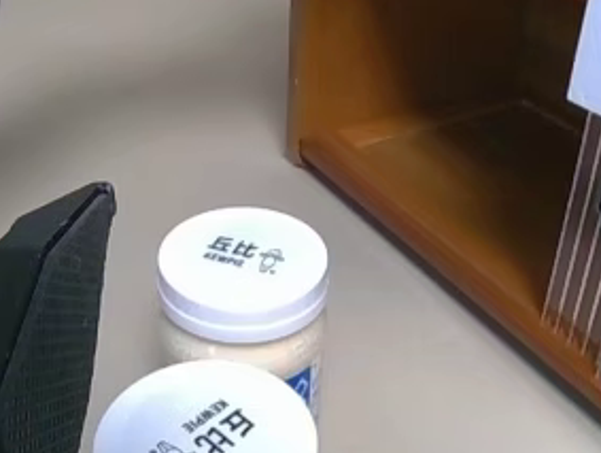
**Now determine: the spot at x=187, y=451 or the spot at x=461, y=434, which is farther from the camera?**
When the spot at x=187, y=451 and the spot at x=461, y=434 are compared by camera distance, the farther is the spot at x=461, y=434.

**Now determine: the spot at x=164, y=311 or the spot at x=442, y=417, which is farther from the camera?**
When the spot at x=164, y=311 and the spot at x=442, y=417 are compared by camera distance, the farther is the spot at x=442, y=417.

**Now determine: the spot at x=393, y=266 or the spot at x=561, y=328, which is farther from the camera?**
When the spot at x=393, y=266 and the spot at x=561, y=328 are compared by camera distance, the farther is the spot at x=393, y=266.

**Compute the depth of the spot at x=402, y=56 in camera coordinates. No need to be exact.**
The estimated depth of the spot at x=402, y=56 from the camera is 18 in.

